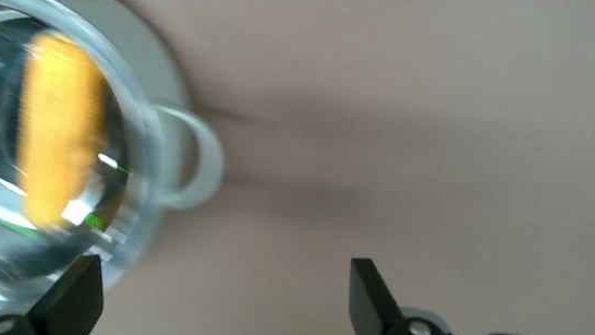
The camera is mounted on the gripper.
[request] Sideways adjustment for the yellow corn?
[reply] Left by 138 mm.
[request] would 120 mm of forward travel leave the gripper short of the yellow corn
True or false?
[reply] True.
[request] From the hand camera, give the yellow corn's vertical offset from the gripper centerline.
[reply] Up by 28 mm.
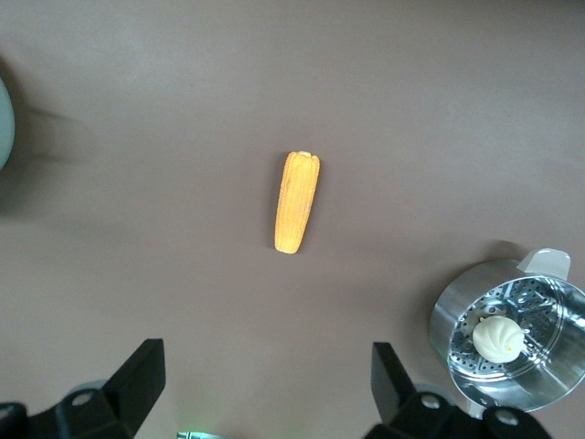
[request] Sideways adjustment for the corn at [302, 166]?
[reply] Right by 25 mm.
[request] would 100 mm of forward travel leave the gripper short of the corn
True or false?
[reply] True.
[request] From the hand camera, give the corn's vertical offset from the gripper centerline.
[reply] Up by 96 mm.
